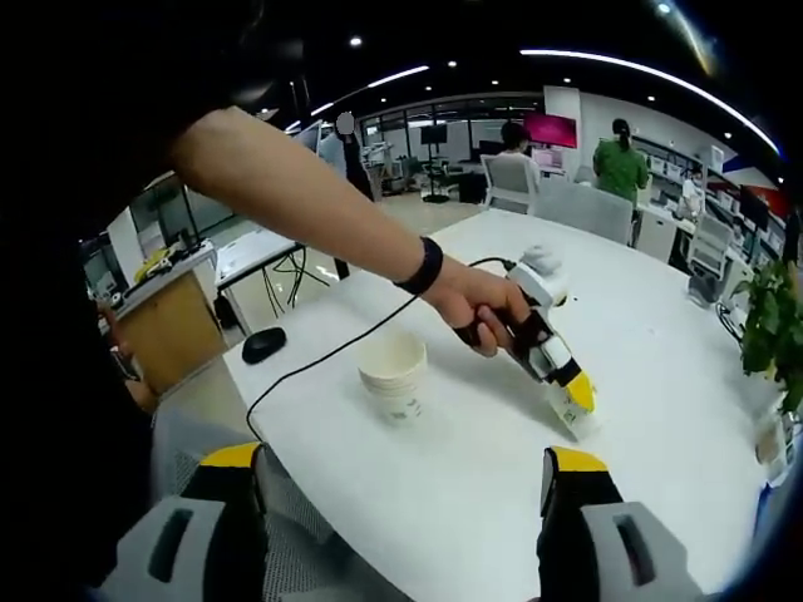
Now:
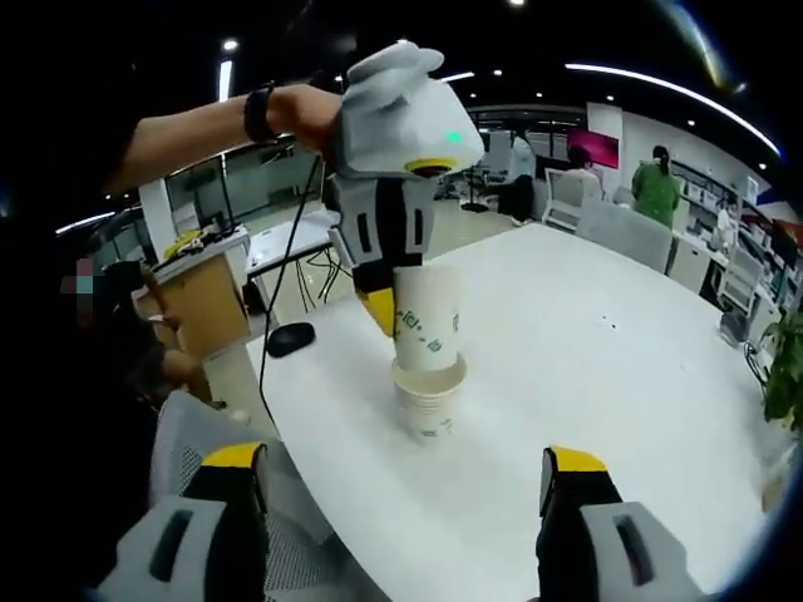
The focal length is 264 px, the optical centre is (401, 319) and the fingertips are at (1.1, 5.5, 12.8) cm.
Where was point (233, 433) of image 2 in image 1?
[224, 438]
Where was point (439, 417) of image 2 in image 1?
[407, 397]
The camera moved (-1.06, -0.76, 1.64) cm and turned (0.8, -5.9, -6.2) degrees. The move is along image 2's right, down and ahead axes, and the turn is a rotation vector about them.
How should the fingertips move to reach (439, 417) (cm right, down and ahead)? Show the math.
Match in image 1: (407, 397)
Lens distortion: too large to triangulate
Depth by eye ≈ 24.9 cm
Right of the camera ≈ 3.8 cm
Down from the camera ≈ 9.8 cm
From the fingertips = (right, down, depth) - fingertips = (3.8, 9.8, 24.9) - (1.1, 5.5, 12.8) = (2.7, 4.3, 12.1) cm
Between the fingers? no
